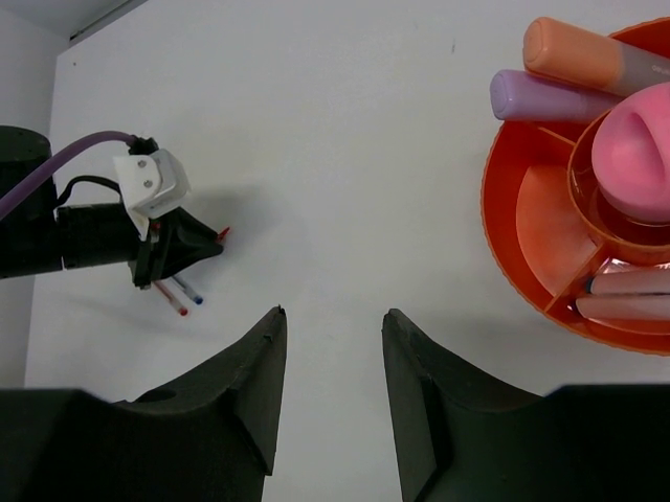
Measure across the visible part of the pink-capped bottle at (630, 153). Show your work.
True span ≈ 4.0 cm
Endpoints: (630, 96), (630, 215)
Apparent span = 215 − 96 = 119 px
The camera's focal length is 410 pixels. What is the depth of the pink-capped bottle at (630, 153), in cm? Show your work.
Depth = focal length × true span ÷ apparent span = 410 × 4.0 ÷ 119 = 13.8 cm
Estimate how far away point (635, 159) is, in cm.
13.1
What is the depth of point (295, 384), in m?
0.401
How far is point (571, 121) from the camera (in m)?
0.201
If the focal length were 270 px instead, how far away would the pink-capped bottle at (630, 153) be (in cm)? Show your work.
Depth = focal length × true span ÷ apparent span = 270 × 4.0 ÷ 119 = 9.1 cm
